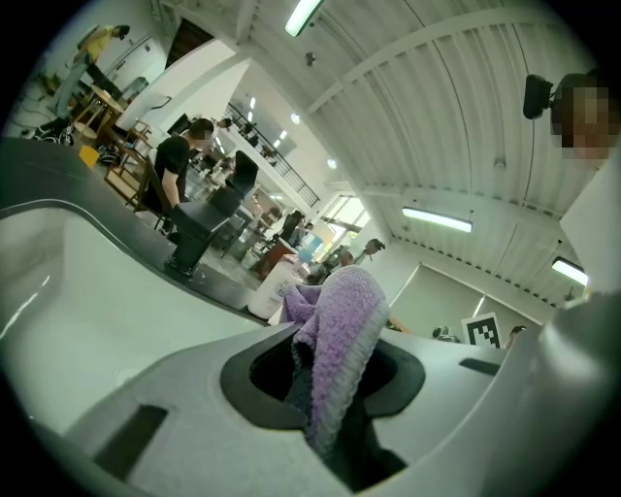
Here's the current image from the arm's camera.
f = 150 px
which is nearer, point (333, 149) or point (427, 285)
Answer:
Point (333, 149).
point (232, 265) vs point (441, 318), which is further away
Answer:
Point (441, 318).
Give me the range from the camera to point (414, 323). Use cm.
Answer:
282 cm.
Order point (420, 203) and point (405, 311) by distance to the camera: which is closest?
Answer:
Point (420, 203).
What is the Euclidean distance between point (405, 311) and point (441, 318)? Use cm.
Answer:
87 cm.
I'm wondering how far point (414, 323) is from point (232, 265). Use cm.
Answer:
395 cm.
